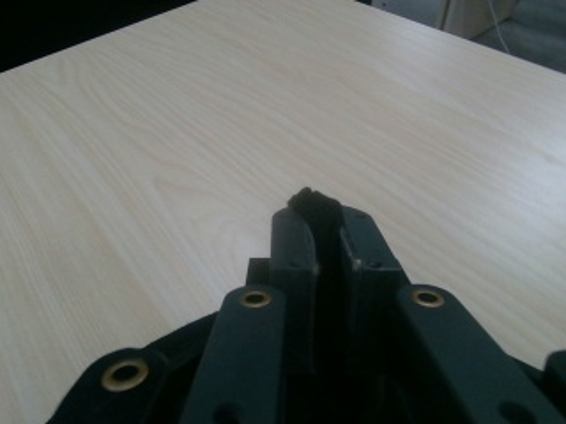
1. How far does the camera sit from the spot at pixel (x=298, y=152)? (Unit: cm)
30.9cm, roughly.
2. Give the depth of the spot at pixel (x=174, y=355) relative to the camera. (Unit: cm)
Roughly 7.1cm.
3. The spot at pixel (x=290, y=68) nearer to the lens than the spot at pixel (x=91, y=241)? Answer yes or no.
no
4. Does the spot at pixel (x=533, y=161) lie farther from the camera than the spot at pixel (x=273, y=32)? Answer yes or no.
no
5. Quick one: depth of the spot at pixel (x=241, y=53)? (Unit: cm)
41.4cm, roughly.
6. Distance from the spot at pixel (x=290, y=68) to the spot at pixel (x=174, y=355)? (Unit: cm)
Approximately 36.6cm.
